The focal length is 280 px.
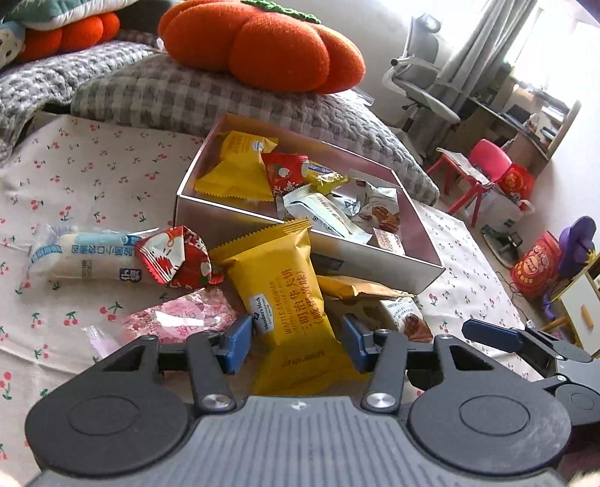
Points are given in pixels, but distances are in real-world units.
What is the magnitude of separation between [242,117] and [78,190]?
8.51 inches

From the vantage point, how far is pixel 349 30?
62.50 inches

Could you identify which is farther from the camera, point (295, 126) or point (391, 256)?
point (295, 126)

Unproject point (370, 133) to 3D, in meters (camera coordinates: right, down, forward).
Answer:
(0.121, -0.201, 0.419)

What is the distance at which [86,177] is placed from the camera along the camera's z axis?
0.723 ft

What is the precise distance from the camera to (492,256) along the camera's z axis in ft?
4.36

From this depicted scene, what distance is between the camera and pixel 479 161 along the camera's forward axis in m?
1.41

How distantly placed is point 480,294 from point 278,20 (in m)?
0.49

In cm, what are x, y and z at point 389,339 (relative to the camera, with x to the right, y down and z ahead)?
(3.3, 3.1, 9.5)

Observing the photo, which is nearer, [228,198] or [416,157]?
[228,198]

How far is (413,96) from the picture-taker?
145.5 cm

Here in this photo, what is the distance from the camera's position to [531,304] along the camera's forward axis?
1142mm

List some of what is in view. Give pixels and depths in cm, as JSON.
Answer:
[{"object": "brown packet", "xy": [356, 290], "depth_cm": 16.7}, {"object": "pink packet", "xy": [180, 318], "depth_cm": 14.9}, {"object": "yellow waffle packet", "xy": [285, 299], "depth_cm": 15.7}, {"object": "open silver box", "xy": [210, 218], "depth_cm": 19.6}, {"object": "red-white sweet", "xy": [172, 258], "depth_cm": 16.4}, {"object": "white-blue bar", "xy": [82, 255], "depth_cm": 15.2}]

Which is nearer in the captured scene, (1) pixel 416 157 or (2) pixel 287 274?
(2) pixel 287 274

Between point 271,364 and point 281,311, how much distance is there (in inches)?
1.20

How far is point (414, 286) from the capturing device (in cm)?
26.8

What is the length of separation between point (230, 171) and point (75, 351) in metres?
0.20

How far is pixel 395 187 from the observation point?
0.34m
